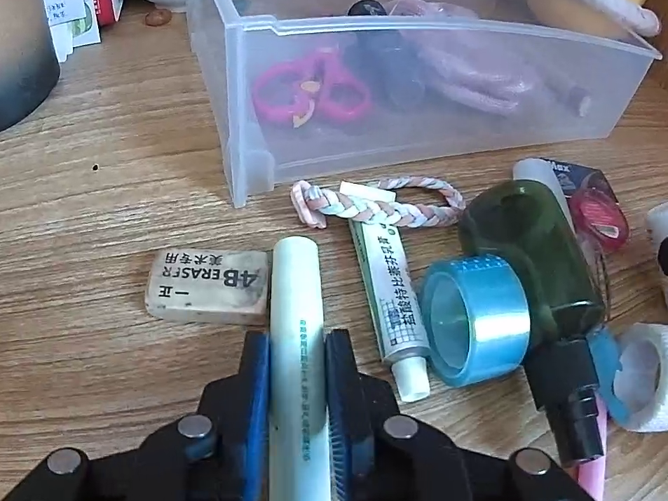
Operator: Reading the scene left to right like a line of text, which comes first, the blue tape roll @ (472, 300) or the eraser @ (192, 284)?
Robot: The eraser
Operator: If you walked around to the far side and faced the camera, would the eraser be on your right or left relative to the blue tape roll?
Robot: Right
